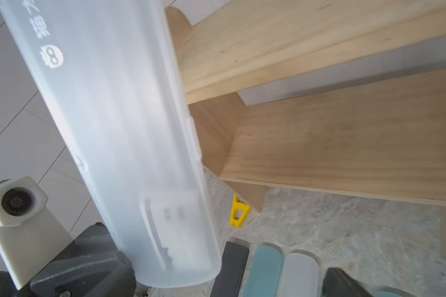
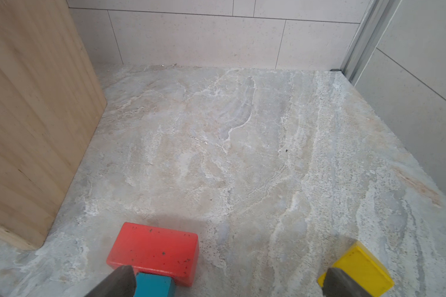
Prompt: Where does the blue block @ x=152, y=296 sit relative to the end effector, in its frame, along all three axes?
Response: left by 0.051 meters, down by 0.046 meters, forward by 0.017 meters

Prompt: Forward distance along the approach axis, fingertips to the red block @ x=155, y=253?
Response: approx. 0.037 meters

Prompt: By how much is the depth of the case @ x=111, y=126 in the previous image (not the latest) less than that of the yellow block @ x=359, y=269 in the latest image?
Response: 0.044 meters

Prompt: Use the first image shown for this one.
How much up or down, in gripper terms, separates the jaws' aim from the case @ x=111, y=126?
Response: up by 0.055 meters

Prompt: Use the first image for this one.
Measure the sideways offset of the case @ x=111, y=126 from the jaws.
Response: left by 0.063 meters

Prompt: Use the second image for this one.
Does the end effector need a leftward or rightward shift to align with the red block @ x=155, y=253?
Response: left

